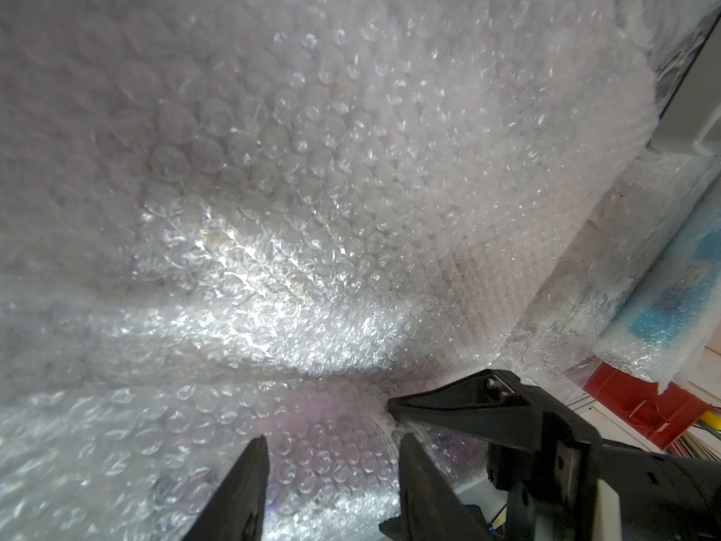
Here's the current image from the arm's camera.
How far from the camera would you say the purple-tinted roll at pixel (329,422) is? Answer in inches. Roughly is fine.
7in

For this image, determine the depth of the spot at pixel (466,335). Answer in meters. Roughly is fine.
0.23m

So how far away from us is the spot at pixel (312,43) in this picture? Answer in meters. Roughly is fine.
0.09m

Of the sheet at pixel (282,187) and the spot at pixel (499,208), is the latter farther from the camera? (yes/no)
Yes

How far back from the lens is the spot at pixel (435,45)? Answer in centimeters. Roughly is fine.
11cm

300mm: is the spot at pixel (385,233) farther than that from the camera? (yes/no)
No

